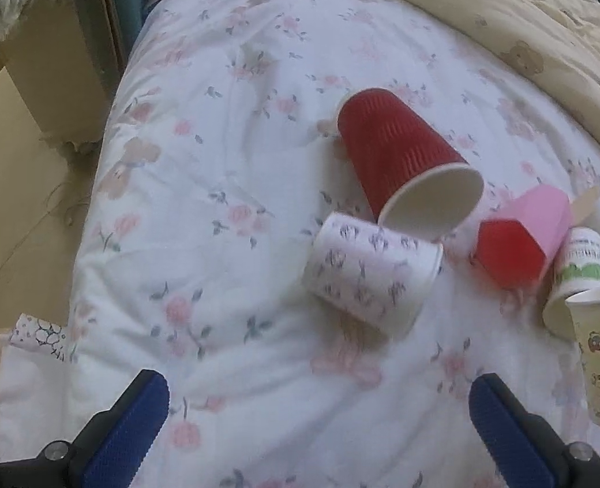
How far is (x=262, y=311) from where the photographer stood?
0.233 m

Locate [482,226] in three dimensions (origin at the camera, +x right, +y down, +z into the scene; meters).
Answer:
(0.144, -0.016, 0.256)

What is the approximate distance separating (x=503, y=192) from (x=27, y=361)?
76.3cm

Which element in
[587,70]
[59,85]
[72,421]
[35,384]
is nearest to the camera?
[72,421]

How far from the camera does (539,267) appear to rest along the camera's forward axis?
22.2cm

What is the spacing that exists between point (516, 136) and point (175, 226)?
0.391 metres

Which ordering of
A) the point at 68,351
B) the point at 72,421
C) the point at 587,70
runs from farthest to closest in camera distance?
the point at 587,70, the point at 68,351, the point at 72,421

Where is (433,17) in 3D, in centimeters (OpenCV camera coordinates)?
(21.9, -39.3, 48.6)

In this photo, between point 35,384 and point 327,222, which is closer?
point 327,222

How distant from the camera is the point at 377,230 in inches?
8.20

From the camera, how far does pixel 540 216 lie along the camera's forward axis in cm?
23.3

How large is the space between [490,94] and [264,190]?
13.51 inches

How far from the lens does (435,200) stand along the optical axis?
23.7 centimetres

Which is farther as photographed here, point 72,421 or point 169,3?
point 169,3

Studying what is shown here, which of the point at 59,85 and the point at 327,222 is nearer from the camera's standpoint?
the point at 327,222

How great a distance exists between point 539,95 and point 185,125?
470 mm

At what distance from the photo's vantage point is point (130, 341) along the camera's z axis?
20.6 cm

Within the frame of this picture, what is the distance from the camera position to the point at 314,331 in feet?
0.758

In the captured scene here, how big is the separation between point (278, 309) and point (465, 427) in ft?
0.515

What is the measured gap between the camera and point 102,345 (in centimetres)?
19.9

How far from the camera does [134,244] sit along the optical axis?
9.21 inches

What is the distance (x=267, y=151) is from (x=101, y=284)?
174mm

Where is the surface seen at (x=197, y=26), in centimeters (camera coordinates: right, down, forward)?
(-13.2, -27.6, 37.6)
